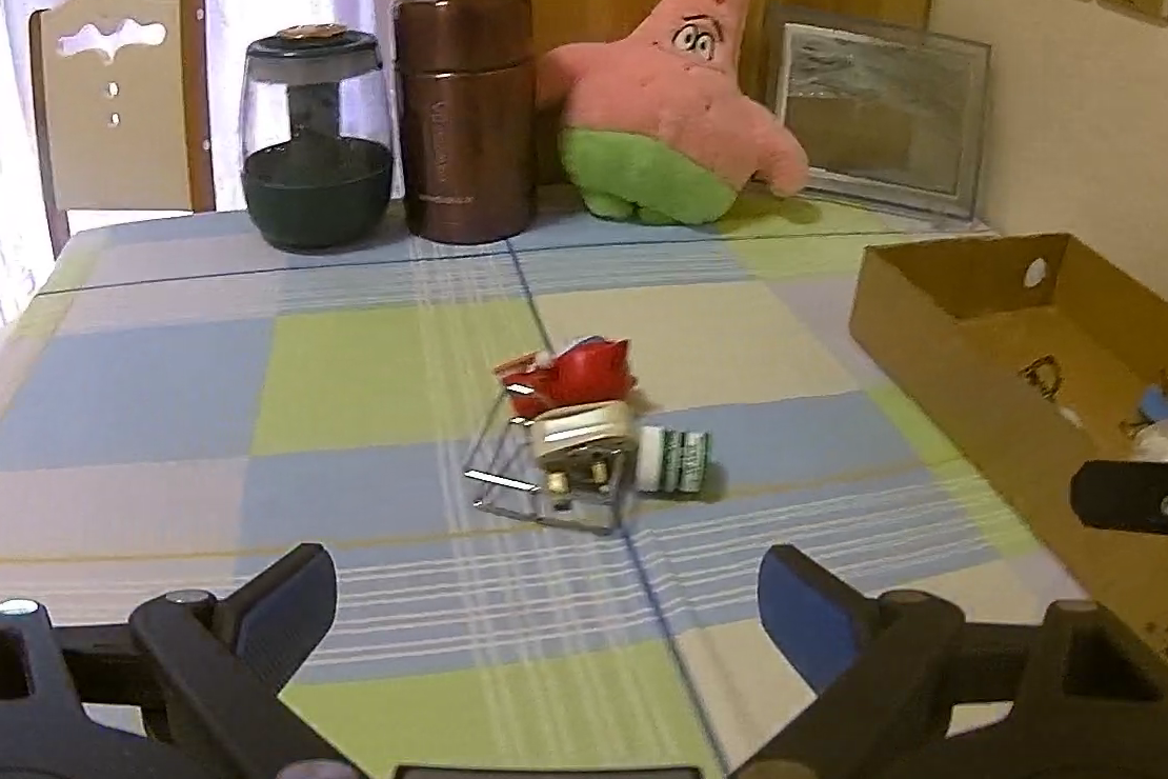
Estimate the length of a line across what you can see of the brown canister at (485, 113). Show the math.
Actual size ~ 10.5 cm
Endpoints: (398, 117), (535, 112)
Apparent size = sqrt((535 - 398)**2 + (117 - 112)**2) = 137 px
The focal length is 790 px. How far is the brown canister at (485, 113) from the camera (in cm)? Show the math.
Depth = focal length * actual size / apparent size = 790 * 10.5 / 137 = 60.5 cm
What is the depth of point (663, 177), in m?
0.59
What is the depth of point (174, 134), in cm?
109.5
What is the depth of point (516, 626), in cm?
30.8
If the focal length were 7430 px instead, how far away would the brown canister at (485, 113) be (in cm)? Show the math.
Depth = focal length * actual size / apparent size = 7430 * 10.5 / 137 = 569.5 cm
